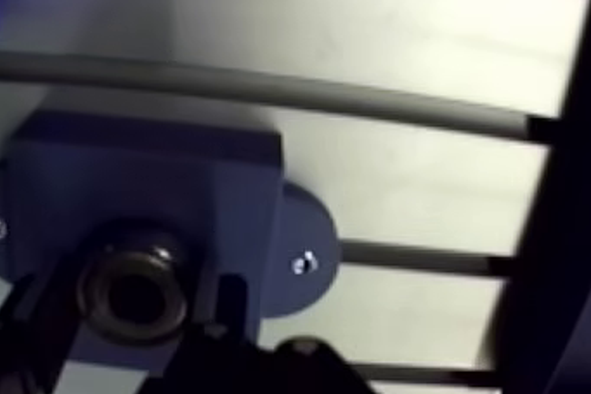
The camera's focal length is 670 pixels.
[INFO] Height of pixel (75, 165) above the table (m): 0.025
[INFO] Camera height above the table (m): 0.182
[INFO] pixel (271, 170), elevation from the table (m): 0.025
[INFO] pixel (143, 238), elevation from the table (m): 0.033
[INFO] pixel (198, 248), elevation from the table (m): 0.026
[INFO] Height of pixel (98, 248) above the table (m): 0.034
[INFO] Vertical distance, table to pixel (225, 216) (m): 0.025
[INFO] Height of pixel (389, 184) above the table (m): 0.000
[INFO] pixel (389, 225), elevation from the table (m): 0.000
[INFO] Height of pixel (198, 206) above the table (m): 0.026
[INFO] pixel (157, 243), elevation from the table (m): 0.032
